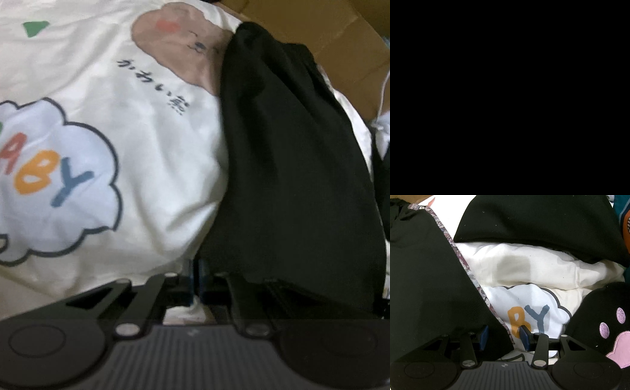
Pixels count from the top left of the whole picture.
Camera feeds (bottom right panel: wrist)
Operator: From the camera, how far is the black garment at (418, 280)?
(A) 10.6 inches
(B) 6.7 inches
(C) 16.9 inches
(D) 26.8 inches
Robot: (B) 6.7 inches
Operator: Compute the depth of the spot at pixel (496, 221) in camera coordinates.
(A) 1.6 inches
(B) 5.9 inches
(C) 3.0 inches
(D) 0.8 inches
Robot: (B) 5.9 inches
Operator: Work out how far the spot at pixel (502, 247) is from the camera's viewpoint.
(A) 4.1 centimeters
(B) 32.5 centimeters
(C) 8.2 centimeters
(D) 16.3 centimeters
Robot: (D) 16.3 centimeters
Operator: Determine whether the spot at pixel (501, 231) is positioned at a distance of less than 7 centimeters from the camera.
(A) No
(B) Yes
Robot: (A) No
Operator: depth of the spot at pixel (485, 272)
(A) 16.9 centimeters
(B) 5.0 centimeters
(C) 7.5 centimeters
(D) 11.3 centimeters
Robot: (A) 16.9 centimeters
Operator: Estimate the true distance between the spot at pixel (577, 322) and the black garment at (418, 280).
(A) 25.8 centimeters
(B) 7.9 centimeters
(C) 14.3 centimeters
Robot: (A) 25.8 centimeters
